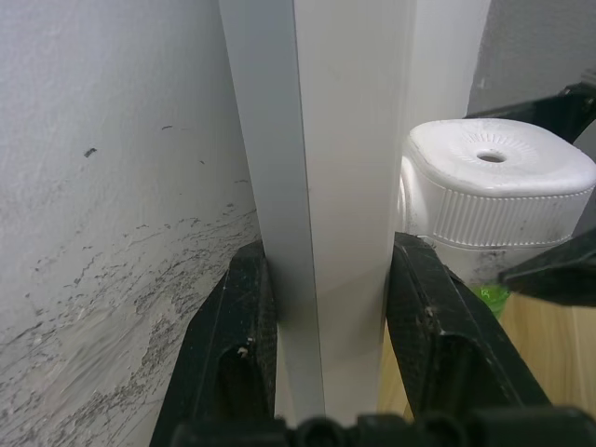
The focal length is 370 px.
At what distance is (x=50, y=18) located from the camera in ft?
0.254

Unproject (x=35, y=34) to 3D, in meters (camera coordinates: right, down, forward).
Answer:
(-0.055, -0.039, 0.075)

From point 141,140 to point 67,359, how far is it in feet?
0.222

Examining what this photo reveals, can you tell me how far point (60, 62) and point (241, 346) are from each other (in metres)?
0.073

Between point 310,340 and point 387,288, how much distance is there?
0.023 meters

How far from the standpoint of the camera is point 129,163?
10.0cm

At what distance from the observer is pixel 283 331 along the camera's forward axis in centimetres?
9.4

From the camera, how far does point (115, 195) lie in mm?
100

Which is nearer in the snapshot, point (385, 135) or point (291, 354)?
point (385, 135)

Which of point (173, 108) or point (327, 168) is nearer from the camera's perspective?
point (327, 168)

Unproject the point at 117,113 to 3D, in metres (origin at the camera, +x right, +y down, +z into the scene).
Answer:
(-0.047, -0.029, 0.093)

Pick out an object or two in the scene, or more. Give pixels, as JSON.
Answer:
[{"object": "green liquid bottle", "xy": [492, 297]}]

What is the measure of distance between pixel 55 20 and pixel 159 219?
5.7cm

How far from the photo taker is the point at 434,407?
67 mm

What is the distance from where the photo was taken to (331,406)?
0.107 meters

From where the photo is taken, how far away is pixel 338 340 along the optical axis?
3.52 inches

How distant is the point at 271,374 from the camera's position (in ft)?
0.237
